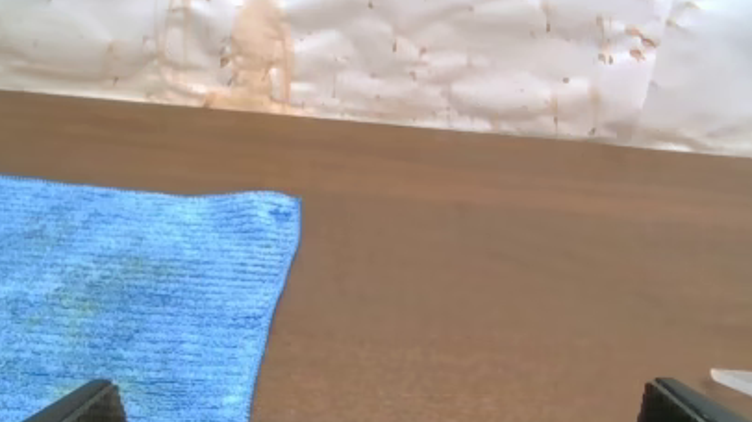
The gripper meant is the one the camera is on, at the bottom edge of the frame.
| the cloth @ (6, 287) left/right of gripper | left |
| TCP approach distance the cloth | 21.2 centimetres |
